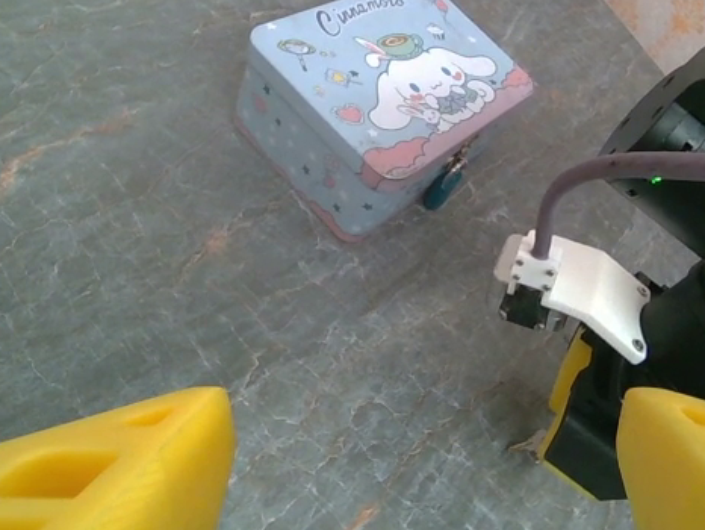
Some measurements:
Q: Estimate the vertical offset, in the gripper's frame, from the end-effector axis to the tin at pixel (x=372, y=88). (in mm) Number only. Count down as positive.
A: 27
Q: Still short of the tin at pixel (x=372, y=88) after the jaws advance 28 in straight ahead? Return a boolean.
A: false
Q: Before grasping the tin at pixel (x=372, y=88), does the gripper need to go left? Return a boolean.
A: true
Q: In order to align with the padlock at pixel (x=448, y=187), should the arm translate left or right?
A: right
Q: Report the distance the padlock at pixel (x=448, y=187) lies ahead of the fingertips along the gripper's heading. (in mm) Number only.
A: 307
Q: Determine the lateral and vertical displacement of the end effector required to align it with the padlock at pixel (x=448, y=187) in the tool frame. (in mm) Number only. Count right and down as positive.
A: 15, 103
